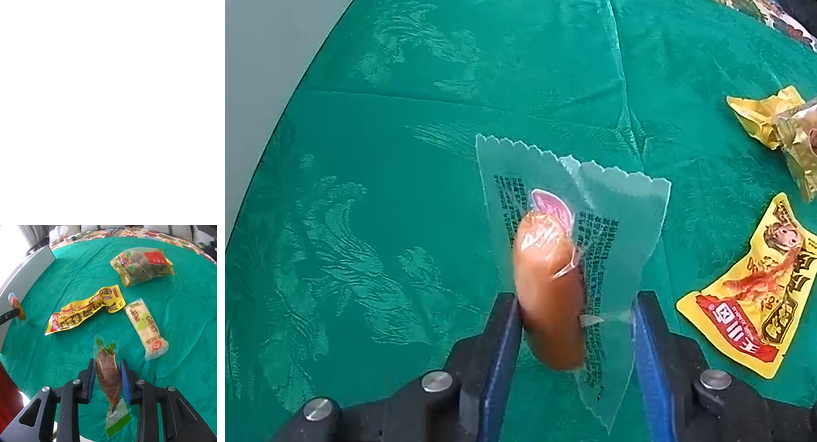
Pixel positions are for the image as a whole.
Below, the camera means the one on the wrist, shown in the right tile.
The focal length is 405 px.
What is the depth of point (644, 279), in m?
0.21
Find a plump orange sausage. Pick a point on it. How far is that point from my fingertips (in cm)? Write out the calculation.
Where the fingertips would meet: pixel (572, 305), depth ≈ 13.1 cm
Plump orange sausage: pixel (549, 302), depth ≈ 10.3 cm
Forward = object depth − fingertip depth = 10.3 − 13.1 = -2.8 cm
Right of the fingertips ≈ -0.6 cm
Down from the fingertips ≈ -0.8 cm
Total distance = √(forward² + right² + down²) = √((-2.8)² + (-0.6)² + (-0.8)²) = 3.0 cm
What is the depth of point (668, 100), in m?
0.33
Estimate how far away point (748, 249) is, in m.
0.26
